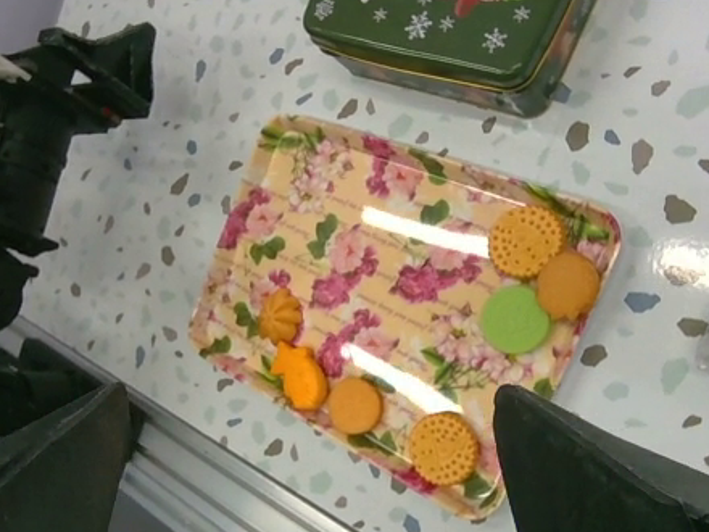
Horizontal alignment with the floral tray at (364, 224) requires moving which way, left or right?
Right for the floral tray at (364, 224).

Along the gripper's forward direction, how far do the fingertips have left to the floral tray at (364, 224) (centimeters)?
Close to 27.9 centimeters.

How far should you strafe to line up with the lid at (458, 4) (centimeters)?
Around 8.8 centimeters to the right.

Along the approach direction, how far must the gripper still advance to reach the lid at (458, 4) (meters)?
Looks like 0.313 meters.

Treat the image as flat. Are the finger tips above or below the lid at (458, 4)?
The finger tips appear below the lid at (458, 4) in the image.

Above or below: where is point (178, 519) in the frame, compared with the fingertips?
In the frame, point (178, 519) is below the fingertips.

